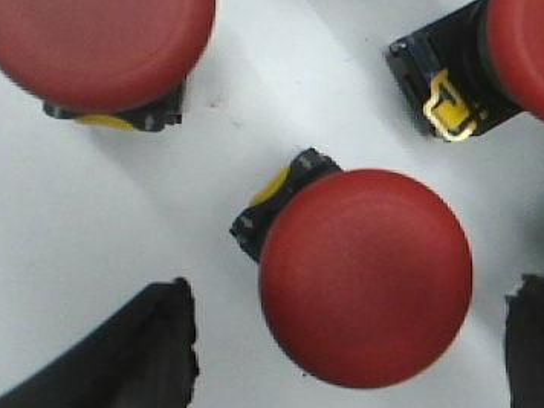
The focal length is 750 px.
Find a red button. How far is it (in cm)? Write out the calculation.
Position in the image: (365, 275)
Endpoints: (281, 346), (431, 191)
Apparent size = sqrt((431 - 281)**2 + (346 - 191)**2) = 216 px
Physical size ~ 3.7 cm
Depth = focal length * physical size / apparent size = 750 * 3.7 / 216 = 12.8 cm
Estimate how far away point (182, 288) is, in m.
0.121
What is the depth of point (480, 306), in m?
0.211
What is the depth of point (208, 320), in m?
0.197
